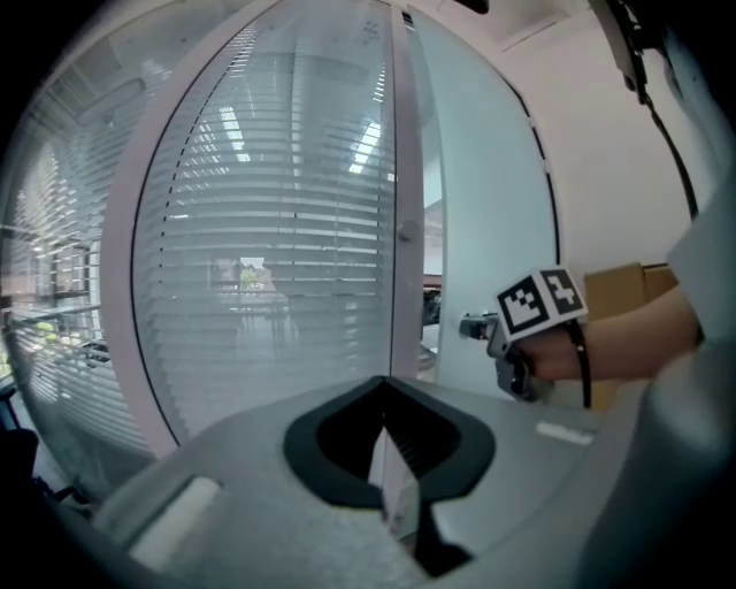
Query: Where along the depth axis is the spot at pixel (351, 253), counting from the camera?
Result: 23.3 centimeters
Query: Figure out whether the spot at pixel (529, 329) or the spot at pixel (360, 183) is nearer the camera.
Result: the spot at pixel (529, 329)
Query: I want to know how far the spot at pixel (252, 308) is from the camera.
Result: 19.4 centimeters
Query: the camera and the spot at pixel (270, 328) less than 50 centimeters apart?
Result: yes
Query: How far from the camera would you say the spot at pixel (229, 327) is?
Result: 18.4 centimeters
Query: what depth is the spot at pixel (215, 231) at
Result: 16.8 centimeters
